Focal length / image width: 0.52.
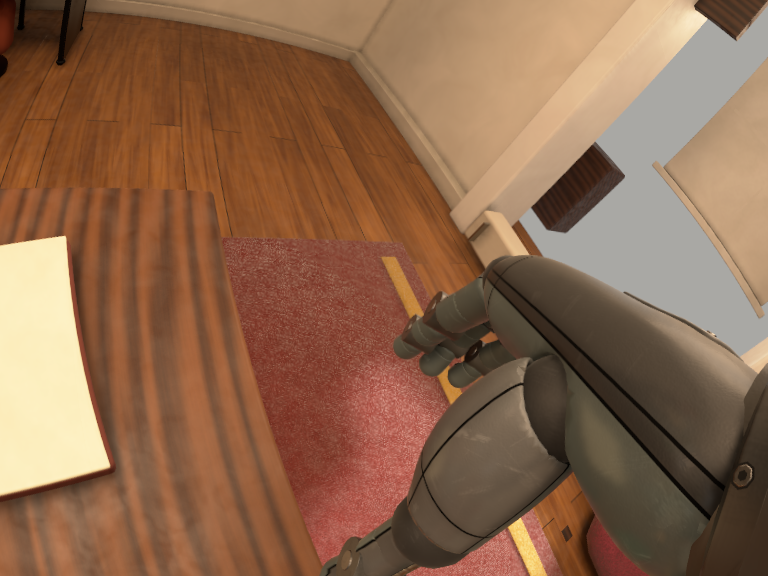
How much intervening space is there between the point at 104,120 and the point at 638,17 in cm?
208.0

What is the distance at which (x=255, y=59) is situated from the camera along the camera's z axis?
198.6cm

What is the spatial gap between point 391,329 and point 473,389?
118.1 cm

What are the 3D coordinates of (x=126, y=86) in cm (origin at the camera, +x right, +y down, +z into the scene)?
(-110.7, -86.6, 130.9)

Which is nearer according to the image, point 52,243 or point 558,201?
point 52,243

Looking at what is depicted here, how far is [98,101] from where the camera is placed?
1.18 meters

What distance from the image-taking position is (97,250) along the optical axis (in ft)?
1.48

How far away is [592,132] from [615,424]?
1.88 metres

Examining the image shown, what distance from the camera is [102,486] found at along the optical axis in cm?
30.6

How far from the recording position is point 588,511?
4.058ft

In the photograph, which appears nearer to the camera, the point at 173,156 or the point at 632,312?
the point at 632,312

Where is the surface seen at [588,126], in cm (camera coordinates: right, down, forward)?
(89.6, -70.7, 148.8)

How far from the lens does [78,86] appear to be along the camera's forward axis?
1161mm

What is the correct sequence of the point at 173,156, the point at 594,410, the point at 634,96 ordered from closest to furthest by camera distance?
1. the point at 594,410
2. the point at 173,156
3. the point at 634,96

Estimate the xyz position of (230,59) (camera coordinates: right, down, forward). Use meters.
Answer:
(-0.854, -1.271, 1.851)

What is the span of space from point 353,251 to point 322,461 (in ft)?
2.45

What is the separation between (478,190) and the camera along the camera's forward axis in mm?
1790

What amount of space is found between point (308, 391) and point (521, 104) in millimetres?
1586

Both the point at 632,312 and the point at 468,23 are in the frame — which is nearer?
the point at 632,312

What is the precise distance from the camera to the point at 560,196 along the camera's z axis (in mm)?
2471

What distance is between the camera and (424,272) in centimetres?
156.5

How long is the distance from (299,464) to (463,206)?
4.647 ft

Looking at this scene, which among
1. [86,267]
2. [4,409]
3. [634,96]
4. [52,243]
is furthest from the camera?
[634,96]
